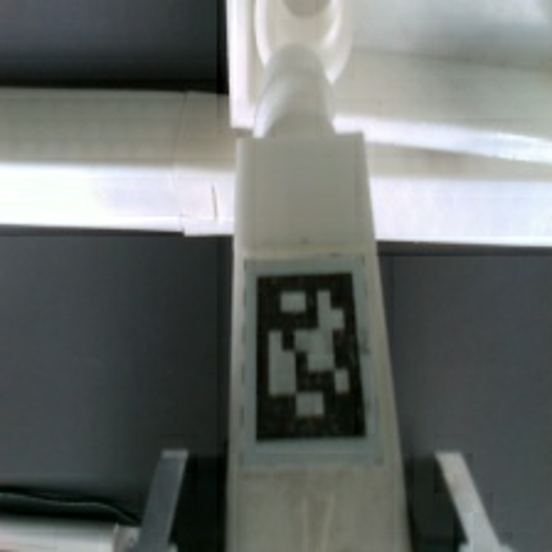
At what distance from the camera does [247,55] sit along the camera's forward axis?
136mm

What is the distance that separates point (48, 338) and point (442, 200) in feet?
0.82

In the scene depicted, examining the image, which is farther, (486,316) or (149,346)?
(149,346)

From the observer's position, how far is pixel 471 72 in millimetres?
158

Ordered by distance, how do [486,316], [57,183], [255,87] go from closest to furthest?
[255,87] < [57,183] < [486,316]

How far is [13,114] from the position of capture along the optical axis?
17.1cm

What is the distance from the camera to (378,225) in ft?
0.55

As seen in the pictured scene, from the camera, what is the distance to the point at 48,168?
0.525 feet

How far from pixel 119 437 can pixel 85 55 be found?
20.2 centimetres

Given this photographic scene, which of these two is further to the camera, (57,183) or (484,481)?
(484,481)

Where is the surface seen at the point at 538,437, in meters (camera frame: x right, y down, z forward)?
(0.196, 0.071, 0.295)

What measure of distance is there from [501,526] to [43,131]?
1.325 ft

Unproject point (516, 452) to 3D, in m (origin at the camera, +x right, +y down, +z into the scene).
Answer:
(0.185, 0.079, 0.305)

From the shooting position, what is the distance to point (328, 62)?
0.14 m

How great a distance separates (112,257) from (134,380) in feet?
0.24

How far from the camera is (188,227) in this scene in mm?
171

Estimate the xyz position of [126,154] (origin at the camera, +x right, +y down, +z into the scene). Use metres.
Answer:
(-0.063, -0.027, 0.162)

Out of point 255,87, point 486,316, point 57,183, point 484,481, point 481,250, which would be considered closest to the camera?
point 255,87

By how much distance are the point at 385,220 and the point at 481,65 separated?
0.05 metres

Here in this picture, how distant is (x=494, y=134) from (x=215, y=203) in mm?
109

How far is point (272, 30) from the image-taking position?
5.14 inches

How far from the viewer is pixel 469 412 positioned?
284mm

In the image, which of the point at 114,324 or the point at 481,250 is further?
the point at 114,324
